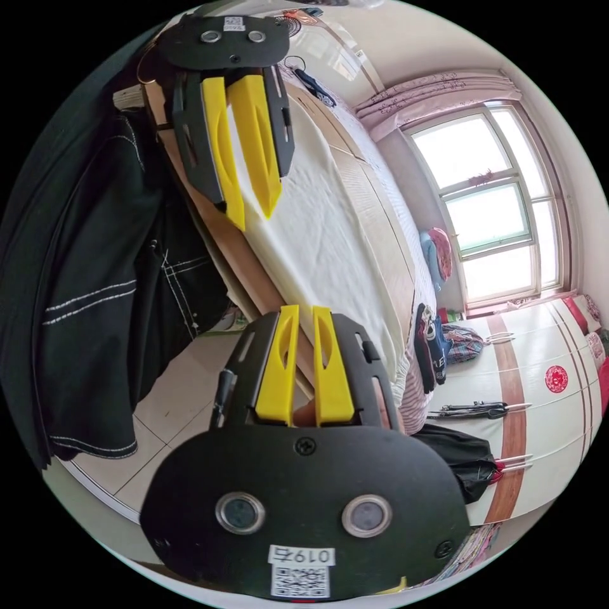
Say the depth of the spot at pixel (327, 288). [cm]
The camera's distance to the spot at pixel (327, 288) comes out to 33.7 cm.
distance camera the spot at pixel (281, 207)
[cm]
Looking through the camera, the spot at pixel (281, 207) is about 28.8 cm away.
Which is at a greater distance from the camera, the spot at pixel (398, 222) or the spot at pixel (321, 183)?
Comparing the spot at pixel (398, 222) with the spot at pixel (321, 183), the object at greater depth is the spot at pixel (398, 222).
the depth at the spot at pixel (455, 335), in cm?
The distance between the lens and the spot at pixel (455, 335) is 217.2 cm.
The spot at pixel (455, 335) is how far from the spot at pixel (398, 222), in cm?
As the crow flies, the spot at pixel (398, 222) to the spot at pixel (455, 335) is 224.9 cm.
